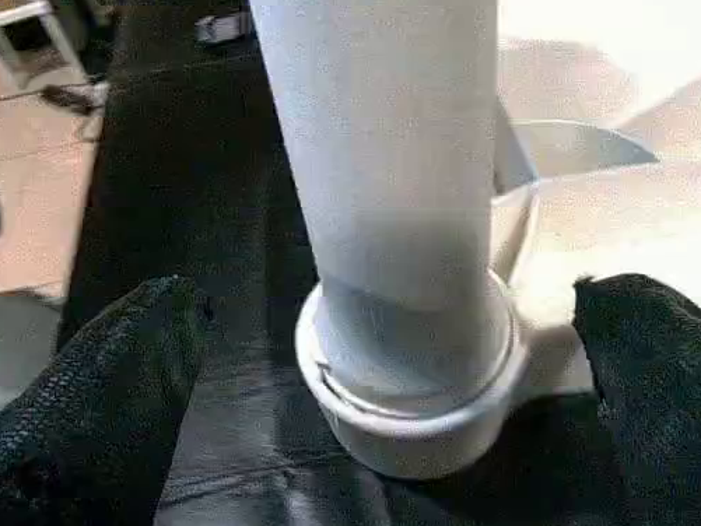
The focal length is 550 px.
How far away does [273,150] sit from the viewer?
30.5cm

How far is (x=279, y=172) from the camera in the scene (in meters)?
0.292

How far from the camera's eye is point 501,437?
18.3cm

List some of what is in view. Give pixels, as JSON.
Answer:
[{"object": "small stand", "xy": [2, 14]}]

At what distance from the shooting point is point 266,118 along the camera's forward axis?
327 mm
